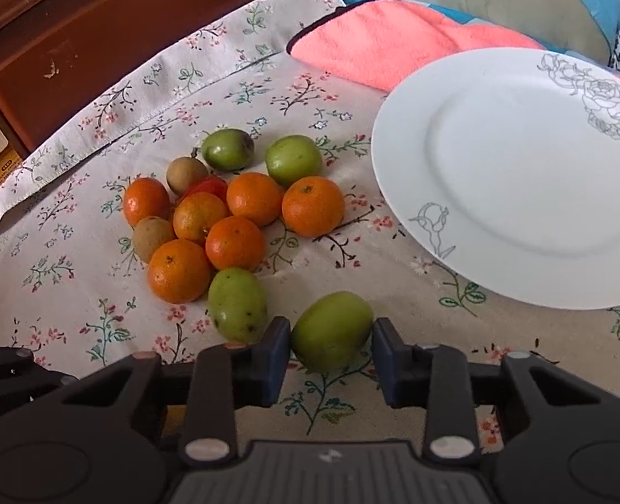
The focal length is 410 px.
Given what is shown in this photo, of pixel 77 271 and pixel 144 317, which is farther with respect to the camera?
pixel 77 271

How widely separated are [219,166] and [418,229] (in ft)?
0.449

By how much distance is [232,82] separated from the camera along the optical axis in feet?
1.163

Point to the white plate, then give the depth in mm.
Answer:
(535, 244), 182 mm

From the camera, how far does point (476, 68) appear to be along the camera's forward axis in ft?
0.839

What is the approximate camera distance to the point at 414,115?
24.3cm

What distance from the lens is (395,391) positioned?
98 millimetres

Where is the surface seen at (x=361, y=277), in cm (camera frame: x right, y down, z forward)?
(2.5, 1.3, 19.9)

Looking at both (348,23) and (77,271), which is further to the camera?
(348,23)

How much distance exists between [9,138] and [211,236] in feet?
0.969

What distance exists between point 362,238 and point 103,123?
0.890ft

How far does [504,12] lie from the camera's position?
34.1 cm

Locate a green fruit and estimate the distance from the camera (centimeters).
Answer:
(332, 330), 14.0 centimeters

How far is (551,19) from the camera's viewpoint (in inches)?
11.84

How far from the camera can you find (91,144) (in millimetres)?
332

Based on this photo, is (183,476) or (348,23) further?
(348,23)

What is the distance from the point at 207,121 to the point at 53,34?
7.05 inches

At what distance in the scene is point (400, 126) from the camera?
0.777ft

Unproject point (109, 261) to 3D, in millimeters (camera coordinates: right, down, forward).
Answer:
(-131, 7, 249)
